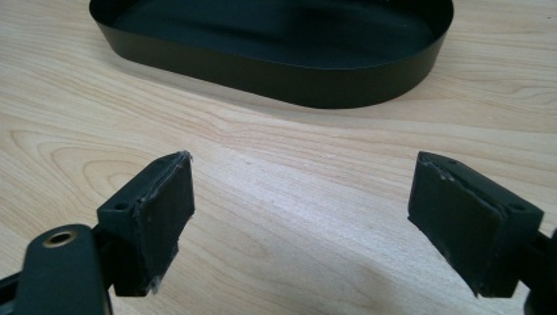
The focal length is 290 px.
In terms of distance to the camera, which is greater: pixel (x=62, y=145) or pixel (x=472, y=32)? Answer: Pixel (x=472, y=32) is further.
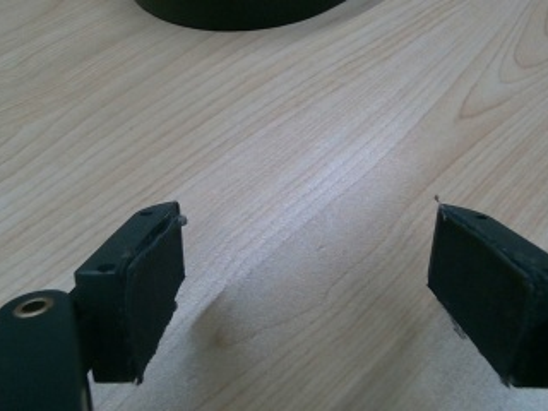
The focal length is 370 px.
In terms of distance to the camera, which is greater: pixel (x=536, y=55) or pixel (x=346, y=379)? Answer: Pixel (x=536, y=55) is further.
